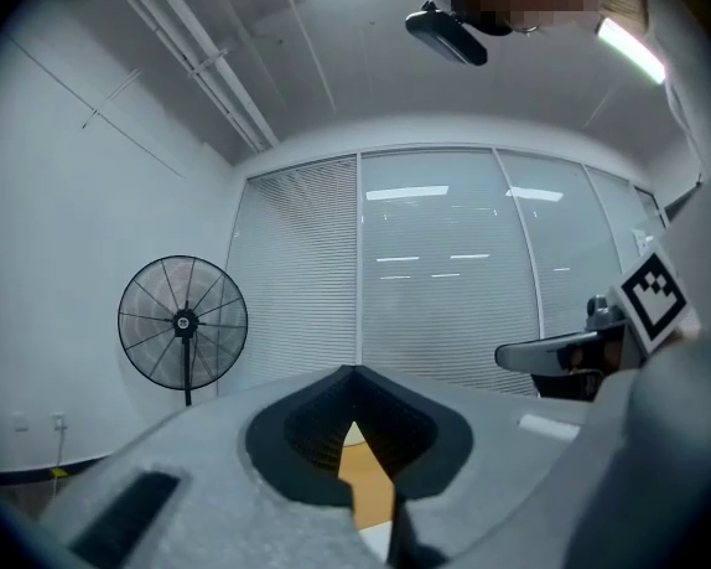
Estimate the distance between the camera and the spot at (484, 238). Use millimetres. 1013 millimeters.
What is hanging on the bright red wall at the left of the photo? The wall at the left is not red; it is white.
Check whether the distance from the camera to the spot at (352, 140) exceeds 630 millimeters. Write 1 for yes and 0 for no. 1
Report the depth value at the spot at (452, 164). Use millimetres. 1149 millimeters.
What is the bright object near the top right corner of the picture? It is a lit ceiling light.
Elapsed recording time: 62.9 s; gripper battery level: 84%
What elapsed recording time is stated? The stated elapsed recording time is 62.9 s.
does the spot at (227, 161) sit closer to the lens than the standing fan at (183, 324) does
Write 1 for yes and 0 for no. 0
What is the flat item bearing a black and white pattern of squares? A square fiducial marker
